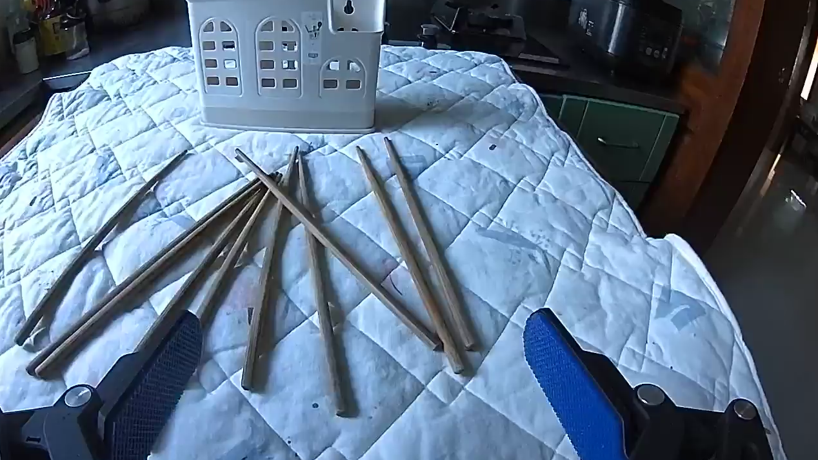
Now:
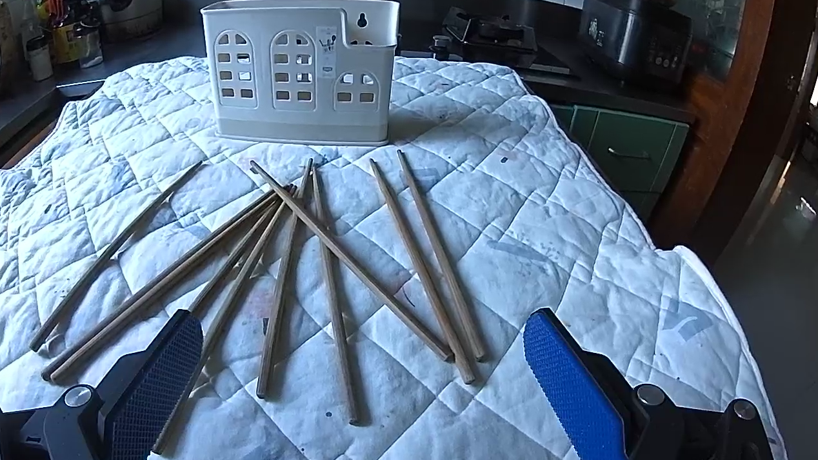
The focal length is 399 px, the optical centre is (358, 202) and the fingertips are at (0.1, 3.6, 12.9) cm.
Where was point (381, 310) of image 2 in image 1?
[368, 298]
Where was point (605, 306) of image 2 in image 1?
[596, 295]
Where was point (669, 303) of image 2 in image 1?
[661, 291]
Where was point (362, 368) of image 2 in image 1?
[349, 358]
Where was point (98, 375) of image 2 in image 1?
[88, 372]
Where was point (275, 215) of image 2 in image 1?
[260, 204]
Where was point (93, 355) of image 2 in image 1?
[78, 348]
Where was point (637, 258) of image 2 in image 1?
[628, 246]
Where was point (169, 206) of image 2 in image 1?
[154, 196]
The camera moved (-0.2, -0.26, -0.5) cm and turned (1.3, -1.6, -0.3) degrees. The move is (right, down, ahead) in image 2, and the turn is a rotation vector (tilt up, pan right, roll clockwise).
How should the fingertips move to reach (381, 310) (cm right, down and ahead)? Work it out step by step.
Same point in image 1: (368, 298)
Lens distortion: small
With the camera's turn undone = (368, 298) rotated by (-1.3, 1.6, 0.3) degrees = (379, 308)
Disparity in x = 379 - 381 = -2 px, too small to triangulate
Depth by eye ~ 24.6 cm
Right of the camera ~ 1.4 cm
Down from the camera ~ 6.9 cm
Offset = (right, down, depth) - fingertips = (1.4, 6.9, 24.6) - (0.1, 3.6, 12.9) = (1.3, 3.3, 11.7) cm
Would closing now pinch that exact spot? no
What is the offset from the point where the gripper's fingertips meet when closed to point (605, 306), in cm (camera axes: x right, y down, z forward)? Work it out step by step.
Same point in image 1: (596, 295)
Lens distortion: too large to triangulate
Depth by eye ~ 24.0 cm
Right of the camera ~ 17.8 cm
Down from the camera ~ 7.5 cm
Offset = (right, down, depth) - fingertips = (17.8, 7.5, 24.0) - (0.1, 3.6, 12.9) = (17.7, 3.9, 11.1) cm
Would closing now pinch that exact spot? no
